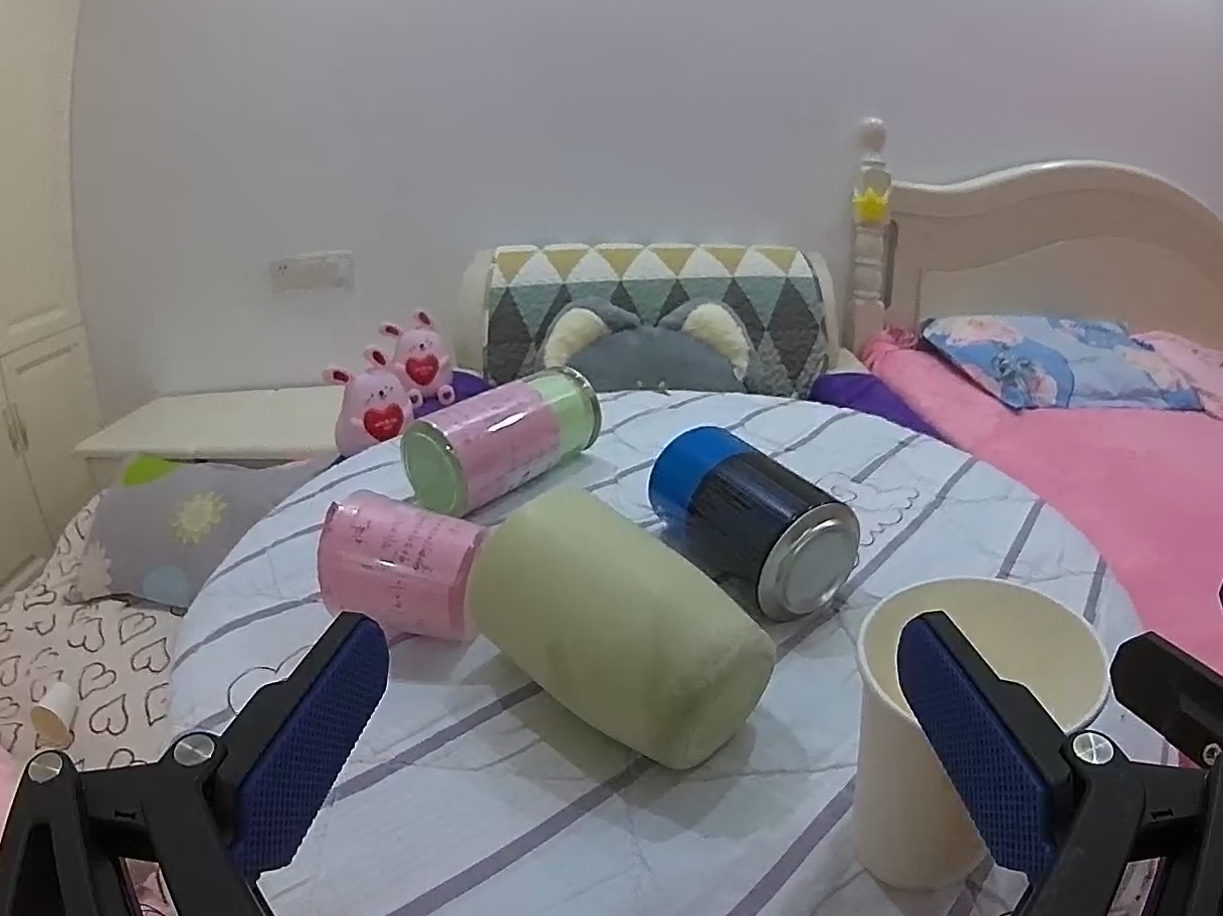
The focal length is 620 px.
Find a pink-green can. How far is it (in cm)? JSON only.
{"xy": [502, 452], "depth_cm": 37.3}
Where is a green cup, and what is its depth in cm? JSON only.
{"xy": [623, 643], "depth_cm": 19.4}
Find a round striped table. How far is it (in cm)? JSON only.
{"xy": [553, 904], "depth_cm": 14.8}
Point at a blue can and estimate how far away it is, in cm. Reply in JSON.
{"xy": [754, 532], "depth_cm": 27.6}
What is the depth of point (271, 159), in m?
1.19
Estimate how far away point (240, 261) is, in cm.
129.4
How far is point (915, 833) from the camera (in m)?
0.13
